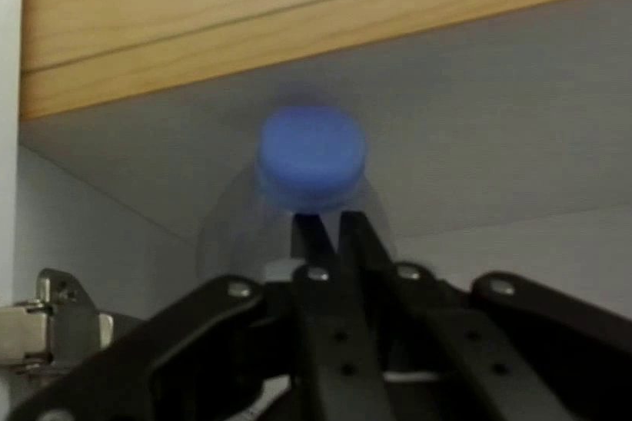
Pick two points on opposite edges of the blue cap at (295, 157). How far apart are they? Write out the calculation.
Actual size ≈ 3.4 cm
Endpoints: (258, 153), (365, 165)
Size in pixels = √((365 - 258)² + (165 - 153)²) = 108 px
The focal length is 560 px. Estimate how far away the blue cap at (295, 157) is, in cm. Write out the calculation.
Distance = focal length · actual size / size in pixels = 560 · 3.4 / 108 = 17.6 cm
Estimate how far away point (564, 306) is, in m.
0.115
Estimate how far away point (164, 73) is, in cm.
16.5
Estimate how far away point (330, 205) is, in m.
0.180
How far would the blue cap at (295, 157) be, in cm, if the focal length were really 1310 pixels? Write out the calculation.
Distance = focal length · actual size / size in pixels = 1310 · 3.4 / 108 = 41.2 cm
